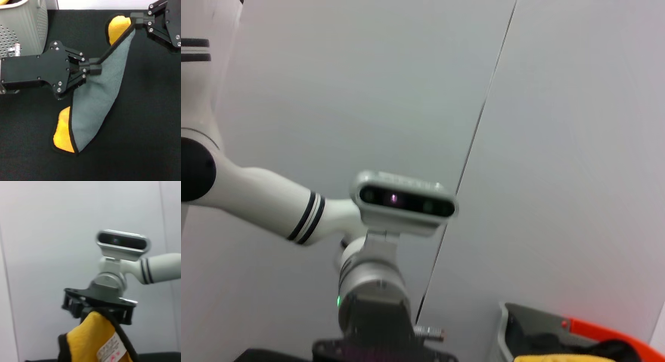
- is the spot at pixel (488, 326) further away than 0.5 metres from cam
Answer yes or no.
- Yes
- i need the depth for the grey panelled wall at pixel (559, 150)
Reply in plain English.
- The range from the camera to the grey panelled wall at pixel (559, 150) is 0.738 metres.
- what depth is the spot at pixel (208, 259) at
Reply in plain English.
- The estimated depth of the spot at pixel (208, 259) from the camera is 0.712 metres.
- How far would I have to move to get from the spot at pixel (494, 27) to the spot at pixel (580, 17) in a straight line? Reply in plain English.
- A string stretched from the spot at pixel (494, 27) to the spot at pixel (580, 17) would measure 0.137 metres.
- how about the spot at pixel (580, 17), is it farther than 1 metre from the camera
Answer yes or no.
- No
